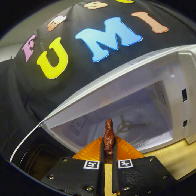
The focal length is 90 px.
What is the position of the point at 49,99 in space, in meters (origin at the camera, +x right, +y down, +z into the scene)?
(-0.404, 0.005, 0.666)

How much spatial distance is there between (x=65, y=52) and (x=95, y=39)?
0.706 ft

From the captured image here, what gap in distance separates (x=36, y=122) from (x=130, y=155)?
98.7 centimetres

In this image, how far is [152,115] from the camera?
24.1cm

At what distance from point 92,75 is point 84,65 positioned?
0.095 meters

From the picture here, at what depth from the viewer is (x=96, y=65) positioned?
1.665 ft

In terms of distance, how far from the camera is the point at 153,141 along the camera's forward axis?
16.1 centimetres

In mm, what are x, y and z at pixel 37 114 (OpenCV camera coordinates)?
(-627, 188, 753)

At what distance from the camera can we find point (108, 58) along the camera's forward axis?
18.62 inches

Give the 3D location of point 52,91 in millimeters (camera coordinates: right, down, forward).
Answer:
(-364, -60, 639)

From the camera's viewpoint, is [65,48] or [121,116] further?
[65,48]

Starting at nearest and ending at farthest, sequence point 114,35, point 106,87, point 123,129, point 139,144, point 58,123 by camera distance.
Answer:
point 106,87 < point 58,123 < point 139,144 < point 123,129 < point 114,35

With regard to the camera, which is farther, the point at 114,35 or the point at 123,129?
the point at 114,35

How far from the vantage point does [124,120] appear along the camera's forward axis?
12.46 inches

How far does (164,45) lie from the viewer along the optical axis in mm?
334

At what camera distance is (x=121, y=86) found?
94 millimetres

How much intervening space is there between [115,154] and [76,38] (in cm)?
67.4

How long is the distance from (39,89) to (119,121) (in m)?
0.700

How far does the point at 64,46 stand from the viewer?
19.43 inches

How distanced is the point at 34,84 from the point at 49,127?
69.8 centimetres

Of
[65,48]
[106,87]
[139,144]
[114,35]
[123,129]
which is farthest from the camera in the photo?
[65,48]

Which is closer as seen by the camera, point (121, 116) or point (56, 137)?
point (56, 137)

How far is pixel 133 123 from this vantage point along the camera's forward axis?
0.269m
